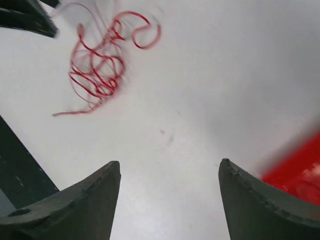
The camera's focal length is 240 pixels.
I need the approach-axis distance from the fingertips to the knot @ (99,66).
About 213 mm along the axis.
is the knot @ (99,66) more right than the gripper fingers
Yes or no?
No
